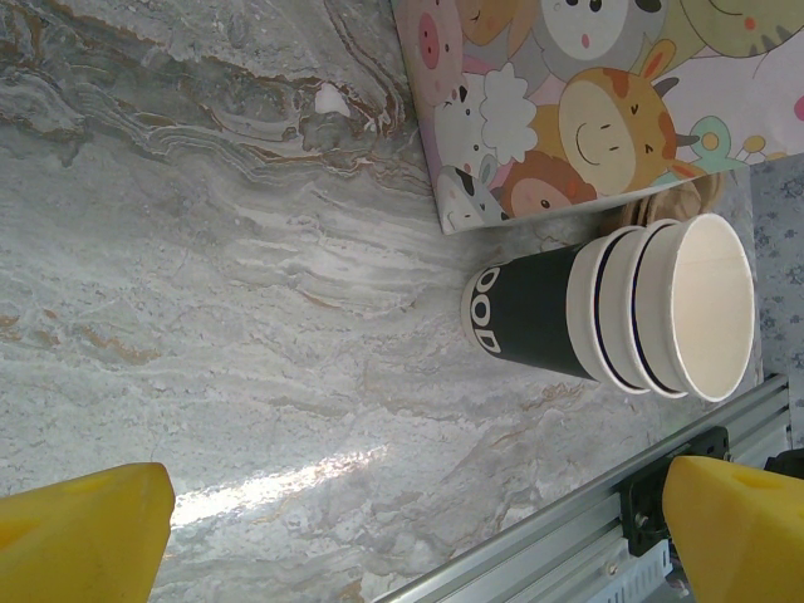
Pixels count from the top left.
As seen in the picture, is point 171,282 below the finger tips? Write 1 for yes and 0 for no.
0
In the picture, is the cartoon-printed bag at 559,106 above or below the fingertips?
above
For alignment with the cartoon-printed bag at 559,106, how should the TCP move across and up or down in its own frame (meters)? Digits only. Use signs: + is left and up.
(-0.062, 0.057)
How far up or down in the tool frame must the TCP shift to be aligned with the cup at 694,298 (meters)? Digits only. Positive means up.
-0.030
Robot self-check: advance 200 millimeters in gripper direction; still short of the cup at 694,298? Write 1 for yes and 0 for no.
0
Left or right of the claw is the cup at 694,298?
right
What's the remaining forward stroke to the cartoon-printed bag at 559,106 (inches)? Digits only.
6.3
